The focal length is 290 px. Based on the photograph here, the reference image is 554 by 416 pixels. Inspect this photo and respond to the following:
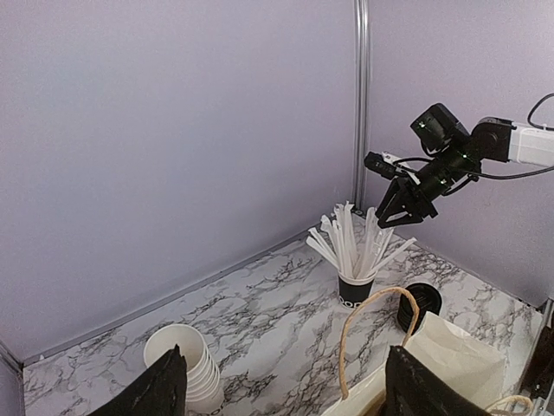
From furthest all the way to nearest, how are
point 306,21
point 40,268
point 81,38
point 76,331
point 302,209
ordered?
1. point 302,209
2. point 306,21
3. point 76,331
4. point 40,268
5. point 81,38

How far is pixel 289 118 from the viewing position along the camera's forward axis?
73.4cm

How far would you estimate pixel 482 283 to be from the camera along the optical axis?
63.7 cm

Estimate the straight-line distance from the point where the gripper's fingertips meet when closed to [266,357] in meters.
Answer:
0.500

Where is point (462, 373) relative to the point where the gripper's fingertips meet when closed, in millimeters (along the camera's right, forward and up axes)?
(210, 169, -134)

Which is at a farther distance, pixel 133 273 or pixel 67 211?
pixel 133 273

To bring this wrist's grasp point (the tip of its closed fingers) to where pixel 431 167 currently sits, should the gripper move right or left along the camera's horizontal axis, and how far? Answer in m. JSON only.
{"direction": "right", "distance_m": 0.247}

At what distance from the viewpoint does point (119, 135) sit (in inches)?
19.58

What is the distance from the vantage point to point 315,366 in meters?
0.511

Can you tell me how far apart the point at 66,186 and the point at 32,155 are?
0.095 m

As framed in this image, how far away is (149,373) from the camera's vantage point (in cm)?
7.3

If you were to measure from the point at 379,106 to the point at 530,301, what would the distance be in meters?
0.744

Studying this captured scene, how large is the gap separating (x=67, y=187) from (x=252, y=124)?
438mm

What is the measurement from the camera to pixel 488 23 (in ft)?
1.538

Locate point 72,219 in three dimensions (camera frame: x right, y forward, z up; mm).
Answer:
(-429, 491, -12)

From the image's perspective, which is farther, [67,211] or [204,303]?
[204,303]

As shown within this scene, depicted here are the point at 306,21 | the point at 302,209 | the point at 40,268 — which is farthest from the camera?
the point at 302,209

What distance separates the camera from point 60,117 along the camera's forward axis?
41.1 centimetres

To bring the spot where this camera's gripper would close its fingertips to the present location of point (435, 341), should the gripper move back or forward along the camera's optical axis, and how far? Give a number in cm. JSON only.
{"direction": "forward", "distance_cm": 19.1}

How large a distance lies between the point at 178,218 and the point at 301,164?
37.2 cm

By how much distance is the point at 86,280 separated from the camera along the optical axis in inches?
21.67

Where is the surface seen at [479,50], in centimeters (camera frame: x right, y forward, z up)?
(47.6, 51.8, 39.3)

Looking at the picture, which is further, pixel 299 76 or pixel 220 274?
pixel 220 274

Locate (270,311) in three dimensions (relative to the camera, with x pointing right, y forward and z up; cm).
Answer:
(-2.7, 64.1, -22.2)

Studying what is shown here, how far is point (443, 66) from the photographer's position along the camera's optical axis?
615 mm

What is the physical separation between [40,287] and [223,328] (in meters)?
0.435

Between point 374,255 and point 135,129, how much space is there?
546mm
